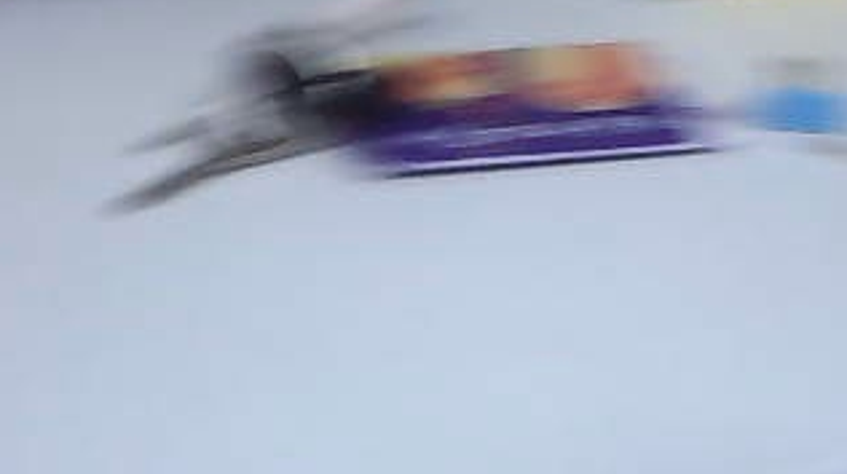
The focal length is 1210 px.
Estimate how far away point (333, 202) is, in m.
0.321
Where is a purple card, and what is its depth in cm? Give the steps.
Position in the image: (561, 100)
Endpoints: (385, 117), (668, 94)
Span in pixels = sqrt((668 - 385)**2 + (117 - 94)**2) = 284 px
Physical span ~ 8.6 cm
Depth = focal length * physical span / span in pixels = 1210 * 8.6 / 284 = 36.6 cm
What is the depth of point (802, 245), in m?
0.310
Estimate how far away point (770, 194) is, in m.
0.329
